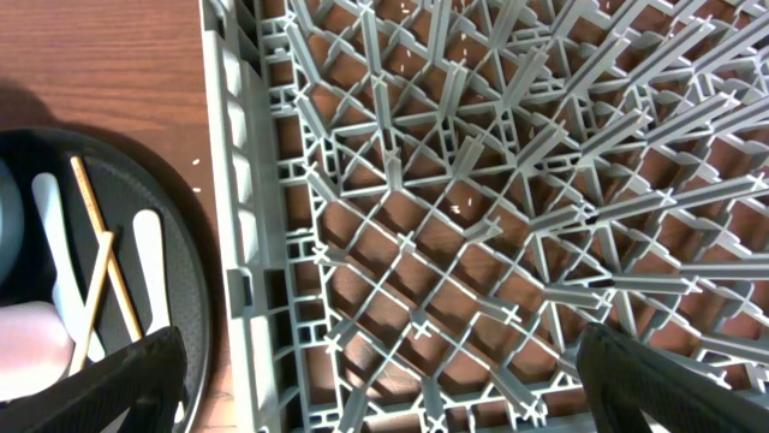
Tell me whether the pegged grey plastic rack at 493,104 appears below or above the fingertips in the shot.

Above

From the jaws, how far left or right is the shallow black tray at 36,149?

Left 31.2 centimetres

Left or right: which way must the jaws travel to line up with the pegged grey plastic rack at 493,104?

Right

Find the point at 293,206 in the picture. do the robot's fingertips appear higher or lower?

Lower

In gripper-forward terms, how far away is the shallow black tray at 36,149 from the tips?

Roughly 26.6 centimetres

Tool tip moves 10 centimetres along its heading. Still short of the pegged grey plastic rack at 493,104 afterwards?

Yes

